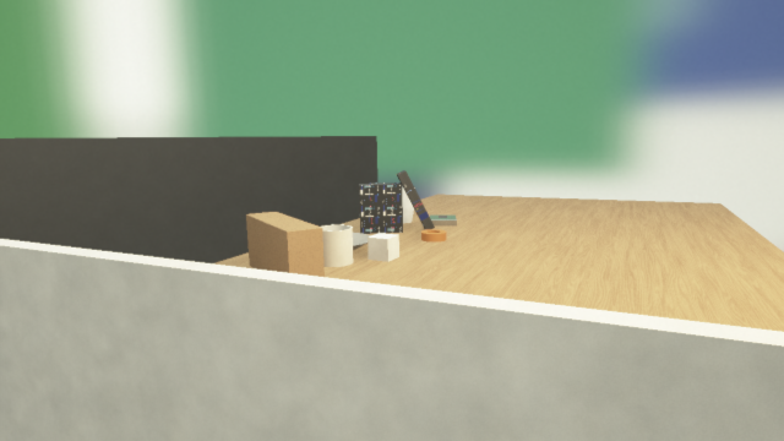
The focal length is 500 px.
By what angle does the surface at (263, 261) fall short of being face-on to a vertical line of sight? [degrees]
90 degrees
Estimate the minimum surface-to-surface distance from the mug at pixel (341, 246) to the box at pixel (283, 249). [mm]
16 millimeters
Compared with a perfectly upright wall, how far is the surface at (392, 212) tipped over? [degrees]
0 degrees
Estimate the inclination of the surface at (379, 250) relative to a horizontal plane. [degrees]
90 degrees
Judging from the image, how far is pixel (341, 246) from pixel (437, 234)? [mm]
294 millimeters
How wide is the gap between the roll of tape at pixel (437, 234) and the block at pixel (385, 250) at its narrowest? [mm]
160 millimeters
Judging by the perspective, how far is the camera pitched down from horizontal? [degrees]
9 degrees
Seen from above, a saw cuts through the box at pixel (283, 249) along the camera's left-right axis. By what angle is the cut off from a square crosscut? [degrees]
31 degrees
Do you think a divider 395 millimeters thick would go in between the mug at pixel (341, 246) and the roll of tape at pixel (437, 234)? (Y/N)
N
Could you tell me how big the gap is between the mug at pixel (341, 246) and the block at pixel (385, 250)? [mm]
32 millimeters
